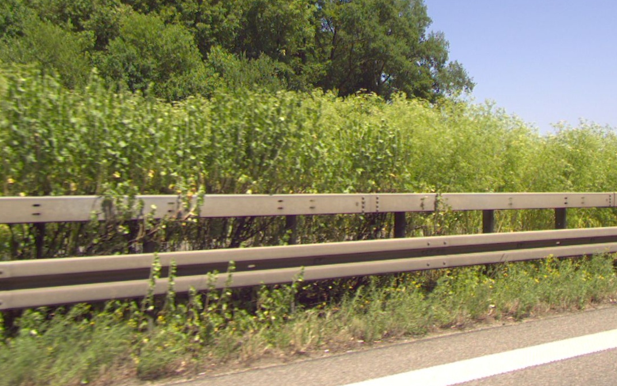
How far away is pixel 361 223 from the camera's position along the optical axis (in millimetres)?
5713

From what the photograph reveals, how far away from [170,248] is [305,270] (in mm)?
1186

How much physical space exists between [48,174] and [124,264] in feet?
3.00

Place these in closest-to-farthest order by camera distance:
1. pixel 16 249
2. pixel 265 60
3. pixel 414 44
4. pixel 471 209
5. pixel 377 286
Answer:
pixel 16 249
pixel 377 286
pixel 471 209
pixel 265 60
pixel 414 44

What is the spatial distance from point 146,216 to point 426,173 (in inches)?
145

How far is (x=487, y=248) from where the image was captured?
611cm

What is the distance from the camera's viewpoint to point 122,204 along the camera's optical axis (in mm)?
4269

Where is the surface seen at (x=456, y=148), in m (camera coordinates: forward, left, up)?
(7.13, -1.83, 0.54)

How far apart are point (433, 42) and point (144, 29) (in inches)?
1829

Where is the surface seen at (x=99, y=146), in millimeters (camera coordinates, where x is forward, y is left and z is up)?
(4347, 1639, 353)

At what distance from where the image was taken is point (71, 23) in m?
35.6

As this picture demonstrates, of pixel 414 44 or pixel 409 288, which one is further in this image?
pixel 414 44

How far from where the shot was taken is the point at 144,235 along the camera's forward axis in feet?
14.8

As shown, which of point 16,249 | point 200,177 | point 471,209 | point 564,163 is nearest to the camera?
point 16,249

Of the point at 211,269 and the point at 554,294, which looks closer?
the point at 211,269

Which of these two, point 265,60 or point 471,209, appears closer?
point 471,209

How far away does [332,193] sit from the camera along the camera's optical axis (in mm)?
5292

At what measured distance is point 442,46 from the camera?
72.8m

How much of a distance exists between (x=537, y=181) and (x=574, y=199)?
0.83 meters

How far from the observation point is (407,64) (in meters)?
56.5

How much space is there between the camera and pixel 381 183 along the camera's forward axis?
231 inches

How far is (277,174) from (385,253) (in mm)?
1280

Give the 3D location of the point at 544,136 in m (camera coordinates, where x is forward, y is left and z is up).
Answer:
(8.01, -3.26, 0.75)
